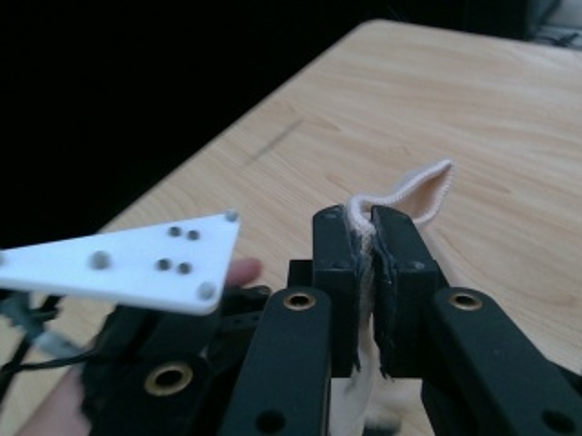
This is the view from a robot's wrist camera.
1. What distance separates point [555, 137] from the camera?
about 29.6 centimeters
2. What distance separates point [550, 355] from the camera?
about 20.6 centimeters
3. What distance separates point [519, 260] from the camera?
about 24.6 centimeters
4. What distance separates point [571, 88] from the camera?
about 32.2 centimeters
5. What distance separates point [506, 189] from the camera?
about 28.3 centimeters
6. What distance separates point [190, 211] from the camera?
about 39.5 centimeters
